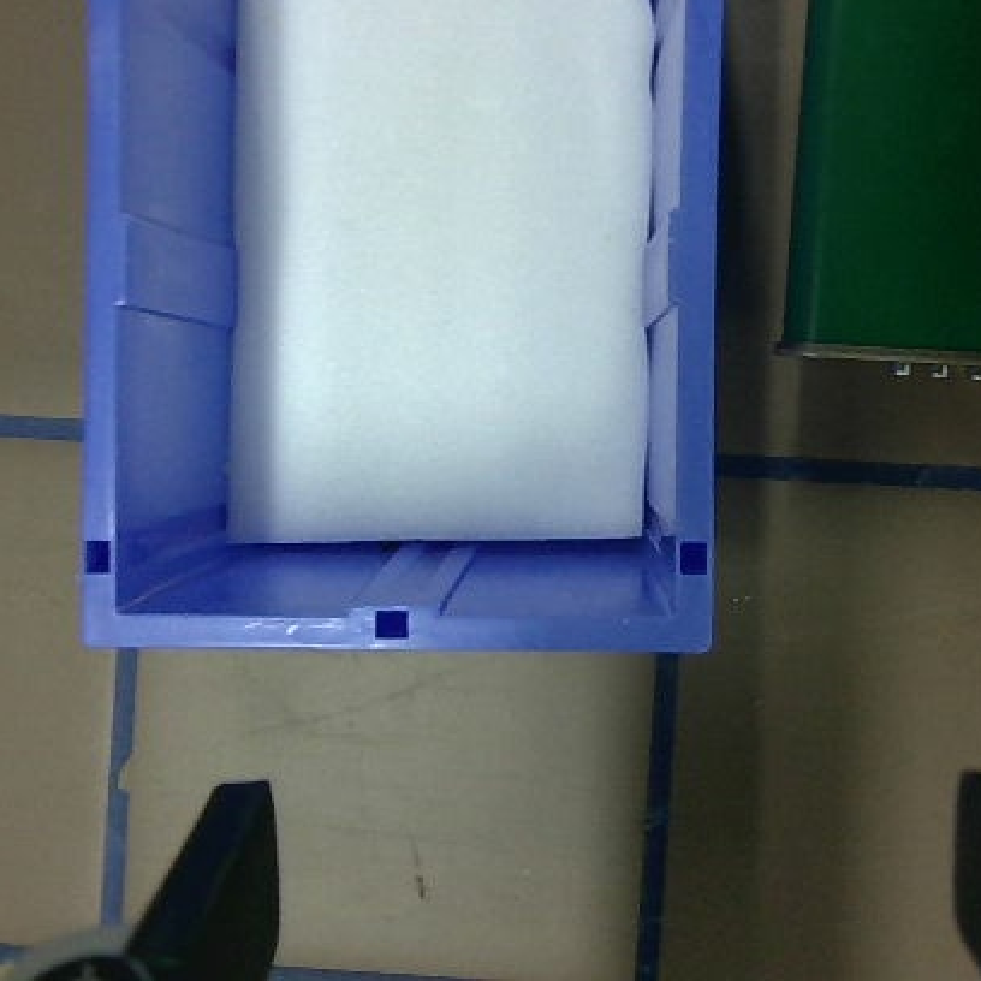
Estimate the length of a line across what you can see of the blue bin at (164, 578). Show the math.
Physical size ≈ 19.6 cm
Opposite edges: (89, 233), (711, 240)
Size in pixels = √((711 - 89)² + (240 - 233)²) = 622 px
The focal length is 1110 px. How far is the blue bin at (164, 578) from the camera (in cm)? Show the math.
Distance from the camera = focal length · physical size / size in pixels = 1110 · 19.6 / 622 = 35.0 cm
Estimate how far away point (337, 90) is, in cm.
45.0
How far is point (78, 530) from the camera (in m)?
0.494
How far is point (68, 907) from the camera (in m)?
0.497
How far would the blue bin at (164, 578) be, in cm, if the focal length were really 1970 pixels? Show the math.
Distance from the camera = focal length · physical size / size in pixels = 1970 · 19.6 / 622 = 62.1 cm
